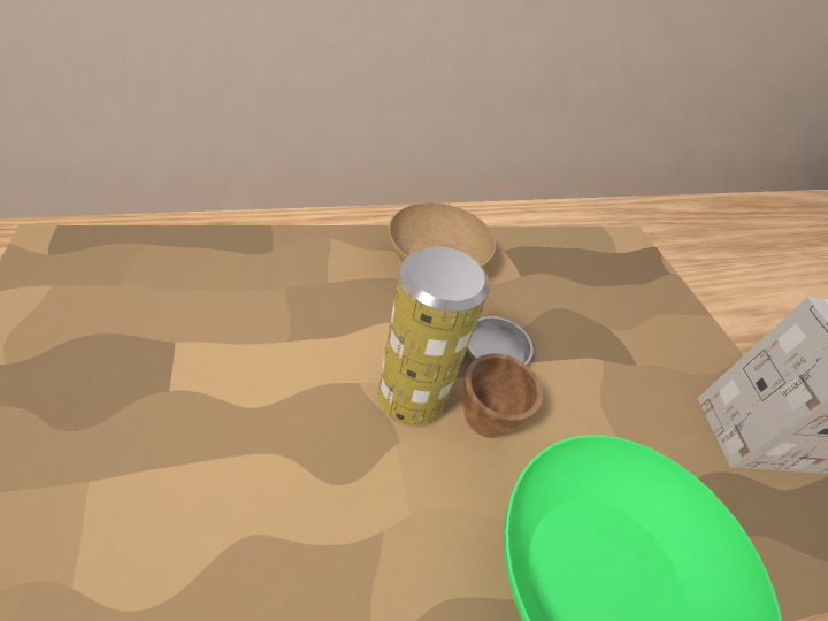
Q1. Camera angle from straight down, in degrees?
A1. around 44 deg

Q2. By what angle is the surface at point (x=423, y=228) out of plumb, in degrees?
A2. around 50 deg

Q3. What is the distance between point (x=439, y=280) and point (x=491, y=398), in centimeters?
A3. around 14.8 cm

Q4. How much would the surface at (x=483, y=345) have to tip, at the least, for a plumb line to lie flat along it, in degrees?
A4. around 90 deg

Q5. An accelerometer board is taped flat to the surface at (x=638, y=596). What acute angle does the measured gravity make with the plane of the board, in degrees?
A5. around 90 deg

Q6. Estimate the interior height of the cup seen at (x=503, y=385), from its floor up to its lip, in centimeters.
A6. around 4.1 cm

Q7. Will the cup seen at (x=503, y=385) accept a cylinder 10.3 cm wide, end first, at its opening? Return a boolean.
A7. false

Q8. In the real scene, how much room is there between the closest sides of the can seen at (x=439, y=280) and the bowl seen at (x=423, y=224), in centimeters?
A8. around 8.9 cm

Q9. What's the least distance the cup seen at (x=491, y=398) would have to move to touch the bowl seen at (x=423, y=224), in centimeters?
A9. around 10.0 cm

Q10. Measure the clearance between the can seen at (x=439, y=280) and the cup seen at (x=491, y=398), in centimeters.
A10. around 0.6 cm

